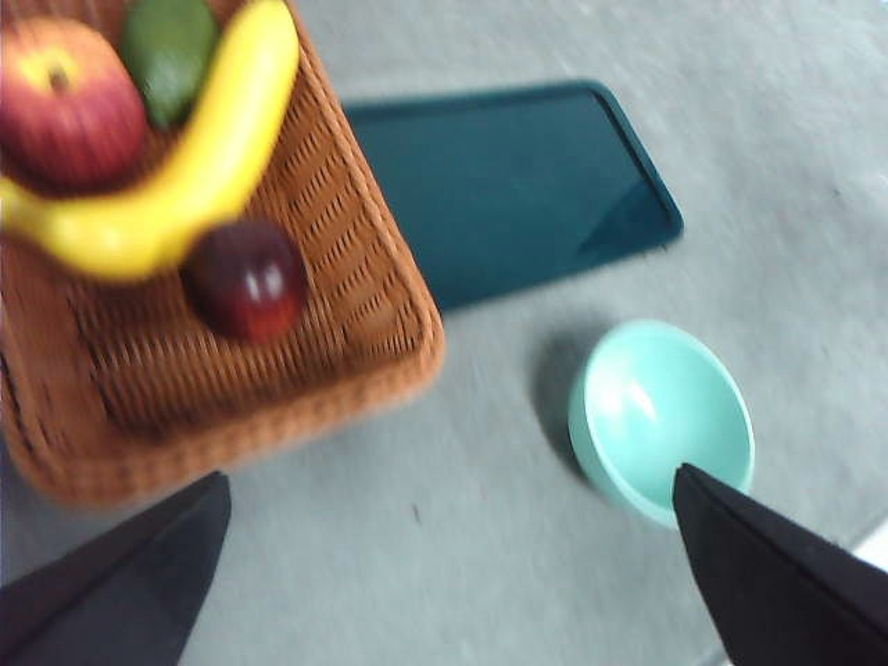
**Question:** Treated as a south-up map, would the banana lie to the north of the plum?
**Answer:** No.

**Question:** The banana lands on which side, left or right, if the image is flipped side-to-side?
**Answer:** Right.

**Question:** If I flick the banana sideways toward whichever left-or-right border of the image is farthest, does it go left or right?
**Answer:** Right.

